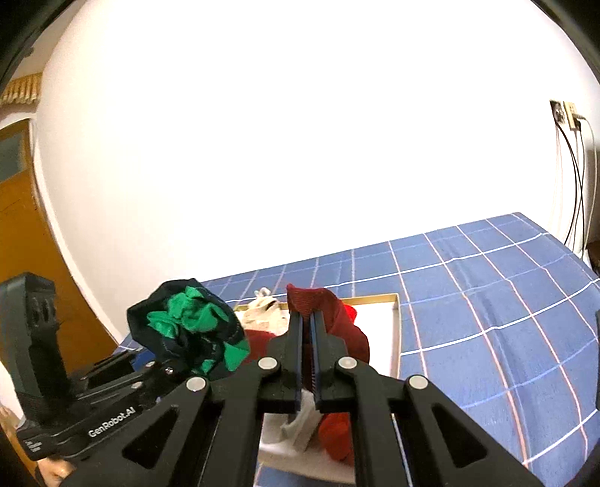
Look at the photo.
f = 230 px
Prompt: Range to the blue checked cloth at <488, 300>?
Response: 27.4 cm from the camera.

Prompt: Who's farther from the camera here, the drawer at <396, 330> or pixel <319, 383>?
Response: the drawer at <396, 330>

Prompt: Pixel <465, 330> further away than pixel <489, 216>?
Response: No.

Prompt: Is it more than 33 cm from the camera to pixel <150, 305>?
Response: No.

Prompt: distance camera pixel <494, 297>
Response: Estimated at 27.2 cm.

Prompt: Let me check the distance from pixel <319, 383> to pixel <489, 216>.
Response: I get 64.5 cm.

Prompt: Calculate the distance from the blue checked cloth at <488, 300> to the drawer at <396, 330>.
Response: I get 16.2 cm.

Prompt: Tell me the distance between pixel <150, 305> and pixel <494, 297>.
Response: I get 44.0 cm.

